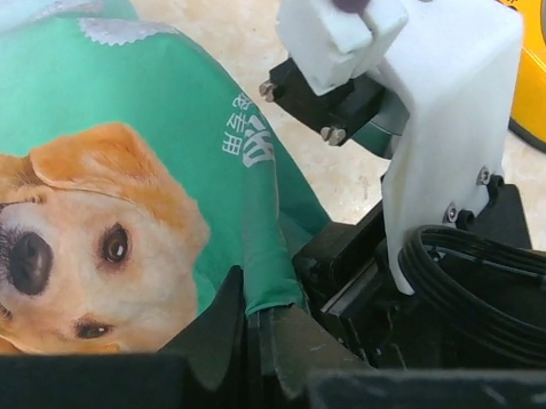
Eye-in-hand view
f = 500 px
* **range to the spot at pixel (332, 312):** 5 in
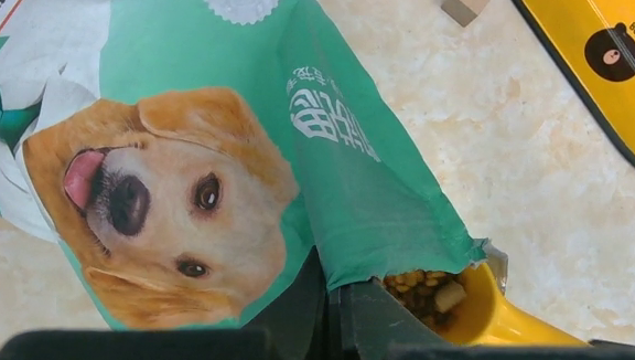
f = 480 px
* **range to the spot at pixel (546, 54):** 18 in
